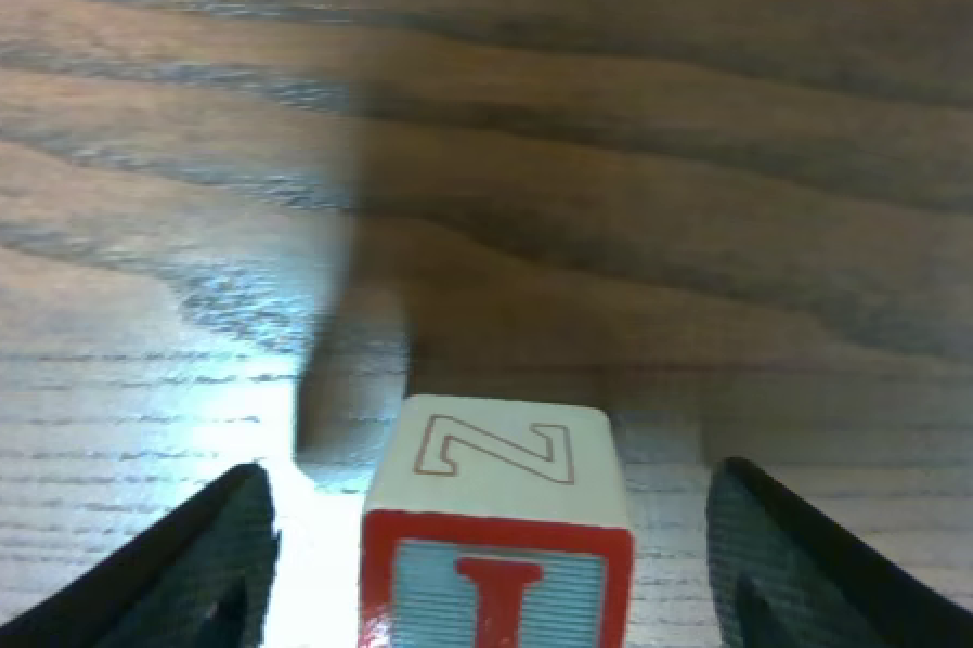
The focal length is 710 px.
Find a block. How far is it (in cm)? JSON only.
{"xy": [499, 547], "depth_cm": 7.4}
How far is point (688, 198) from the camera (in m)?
0.10
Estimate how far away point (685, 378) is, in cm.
10.1
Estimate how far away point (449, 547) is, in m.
0.07
